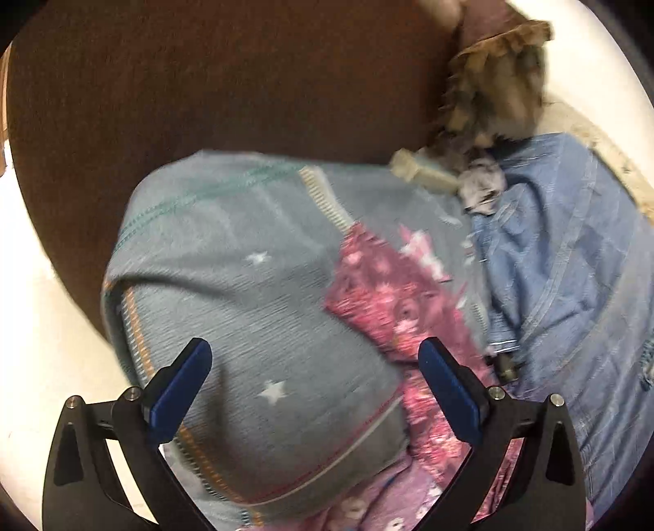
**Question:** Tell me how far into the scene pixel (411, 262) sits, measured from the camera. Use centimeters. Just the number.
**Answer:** 22.6

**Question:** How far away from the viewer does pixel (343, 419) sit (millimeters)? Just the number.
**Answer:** 154

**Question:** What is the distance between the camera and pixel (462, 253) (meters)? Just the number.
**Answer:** 0.305

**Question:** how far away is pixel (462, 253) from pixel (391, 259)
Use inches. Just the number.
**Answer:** 6.7

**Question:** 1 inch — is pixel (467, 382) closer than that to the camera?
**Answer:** No

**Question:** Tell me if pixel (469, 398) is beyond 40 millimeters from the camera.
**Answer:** Yes

